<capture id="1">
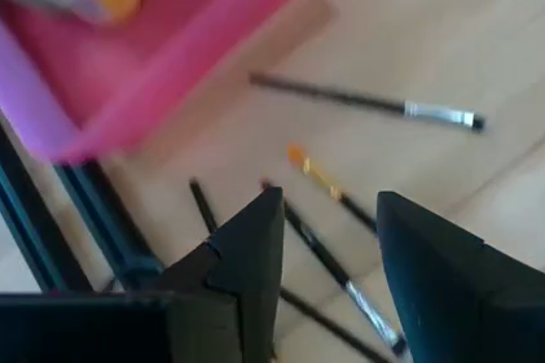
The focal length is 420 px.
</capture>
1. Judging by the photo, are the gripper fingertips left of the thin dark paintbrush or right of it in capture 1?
left
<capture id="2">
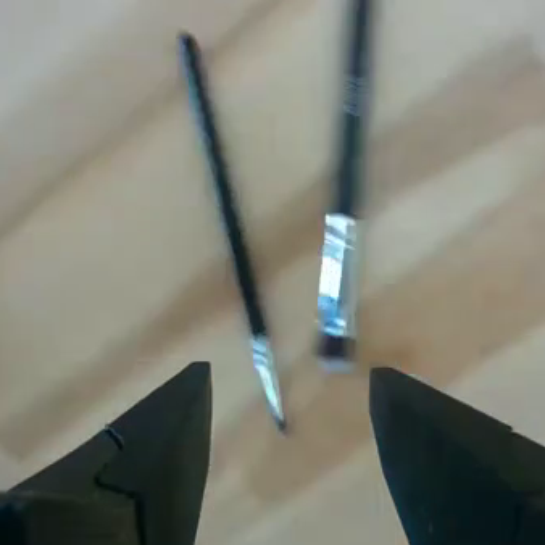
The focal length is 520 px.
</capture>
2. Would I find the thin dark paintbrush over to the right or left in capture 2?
left
